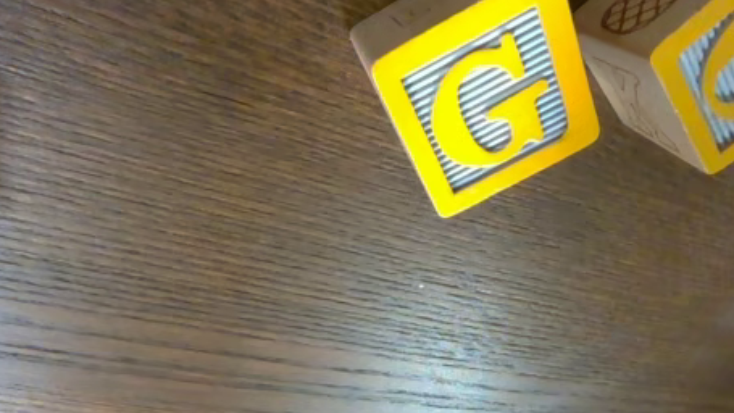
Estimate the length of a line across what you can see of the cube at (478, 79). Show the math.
Real size ≈ 3.0 cm
Endpoints: (394, 122), (574, 32)
Apparent size = √((574 - 394)² + (122 - 32)²) = 201 px
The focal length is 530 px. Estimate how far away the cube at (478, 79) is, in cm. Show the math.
Depth = focal length × real size / apparent size = 530 × 3.0 / 201 = 7.9 cm
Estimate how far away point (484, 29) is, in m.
0.076
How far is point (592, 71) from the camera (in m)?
0.111
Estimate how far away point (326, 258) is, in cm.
13.0
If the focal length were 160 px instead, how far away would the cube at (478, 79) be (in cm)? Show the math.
Depth = focal length × real size / apparent size = 160 × 3.0 / 201 = 2.4 cm
